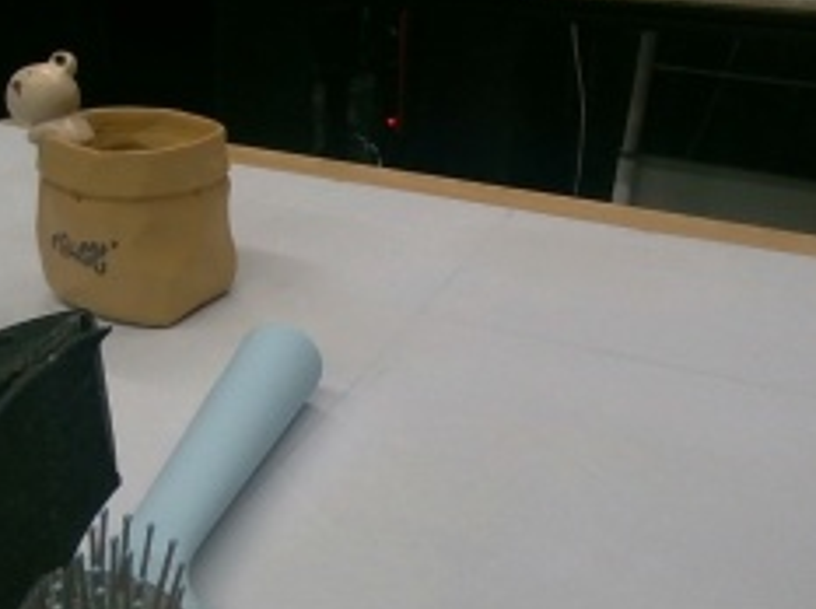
Which is closer: the brush at column 208, row 474, the pot at column 134, row 218? The brush
Is the pot at column 134, row 218's width under 4 centimetres? (Y/N) N
